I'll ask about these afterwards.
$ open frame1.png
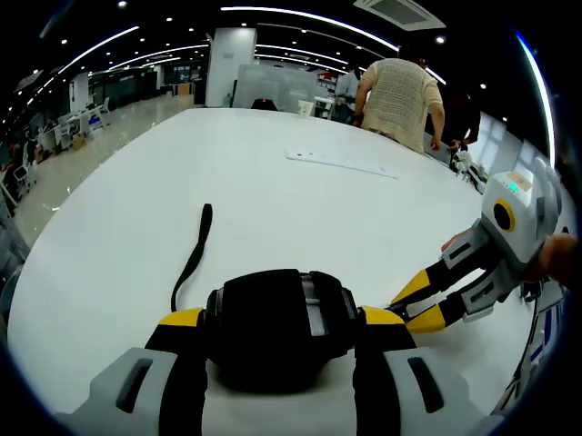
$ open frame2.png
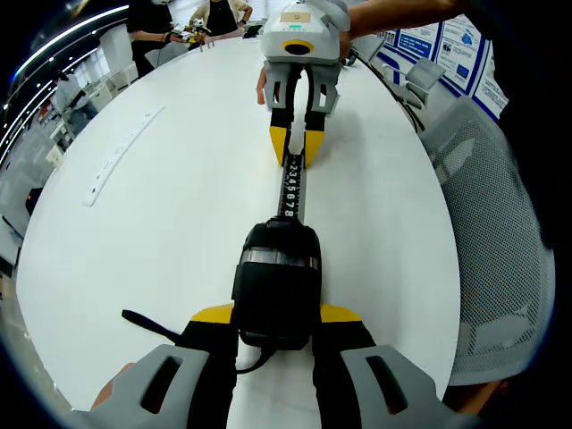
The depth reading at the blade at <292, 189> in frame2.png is 211 mm.
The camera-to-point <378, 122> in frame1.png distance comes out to 984 mm.
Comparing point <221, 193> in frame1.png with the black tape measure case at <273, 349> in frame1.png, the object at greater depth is point <221, 193> in frame1.png.
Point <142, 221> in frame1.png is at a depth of 203 mm.
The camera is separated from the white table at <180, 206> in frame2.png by 209 mm.
